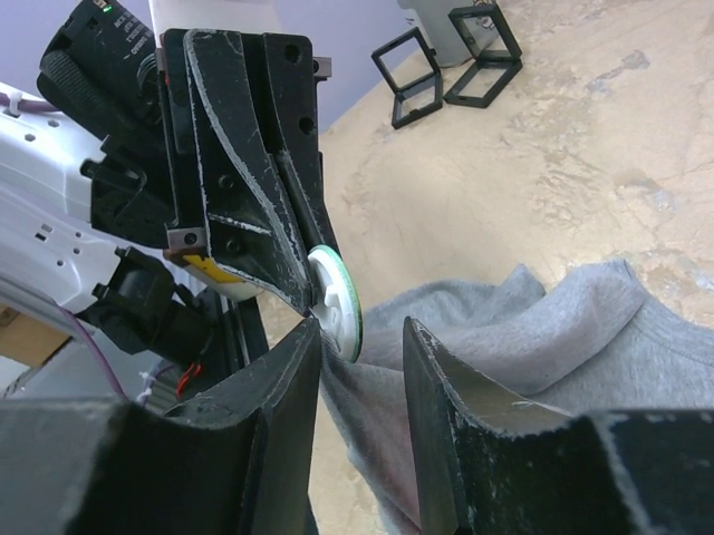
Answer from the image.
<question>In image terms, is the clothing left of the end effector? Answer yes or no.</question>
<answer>no</answer>
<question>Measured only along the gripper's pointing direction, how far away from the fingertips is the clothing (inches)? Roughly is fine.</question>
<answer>Approximately 2 in.</answer>
